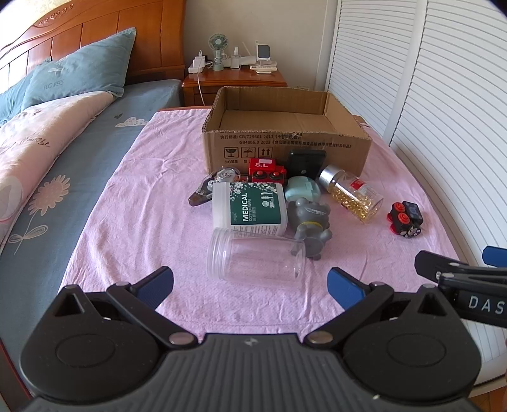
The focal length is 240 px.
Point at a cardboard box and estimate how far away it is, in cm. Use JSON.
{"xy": [249, 122], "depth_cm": 47.0}
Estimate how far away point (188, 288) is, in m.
0.23
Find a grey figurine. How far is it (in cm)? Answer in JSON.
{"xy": [309, 218], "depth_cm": 26.0}
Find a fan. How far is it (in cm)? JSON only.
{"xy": [219, 42], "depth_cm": 95.4}
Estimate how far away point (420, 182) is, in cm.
56.9
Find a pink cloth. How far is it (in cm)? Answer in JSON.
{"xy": [141, 226], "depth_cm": 28.8}
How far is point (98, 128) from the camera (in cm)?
66.0
